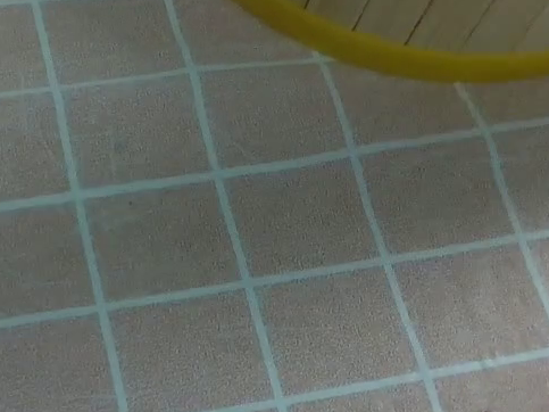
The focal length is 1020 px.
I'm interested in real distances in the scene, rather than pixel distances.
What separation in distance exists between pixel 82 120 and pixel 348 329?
0.11 meters

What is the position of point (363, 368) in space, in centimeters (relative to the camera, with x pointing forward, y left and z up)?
(33.3, -2.8, -5.2)

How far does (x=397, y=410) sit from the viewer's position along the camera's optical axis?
33.0cm

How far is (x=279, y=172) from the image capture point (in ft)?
1.17

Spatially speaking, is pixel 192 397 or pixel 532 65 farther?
pixel 532 65

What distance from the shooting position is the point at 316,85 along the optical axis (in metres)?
0.38

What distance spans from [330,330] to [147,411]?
0.218ft

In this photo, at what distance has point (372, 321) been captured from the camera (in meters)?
0.34

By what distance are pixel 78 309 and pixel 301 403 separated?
0.247 feet

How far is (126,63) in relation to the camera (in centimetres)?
36.0

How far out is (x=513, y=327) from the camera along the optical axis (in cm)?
35.7

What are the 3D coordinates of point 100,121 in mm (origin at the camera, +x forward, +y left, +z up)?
(347, 59, 29)

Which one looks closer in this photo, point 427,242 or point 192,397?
point 192,397

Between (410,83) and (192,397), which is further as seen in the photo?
(410,83)

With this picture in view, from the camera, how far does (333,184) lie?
361 mm

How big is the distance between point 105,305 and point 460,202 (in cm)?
13.3

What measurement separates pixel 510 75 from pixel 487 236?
65 millimetres

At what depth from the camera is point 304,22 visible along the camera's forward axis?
1.216 ft

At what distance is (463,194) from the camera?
375mm

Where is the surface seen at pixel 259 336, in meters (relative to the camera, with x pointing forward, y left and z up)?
(0.328, 0.005, -0.041)

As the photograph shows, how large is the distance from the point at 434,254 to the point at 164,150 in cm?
9.8
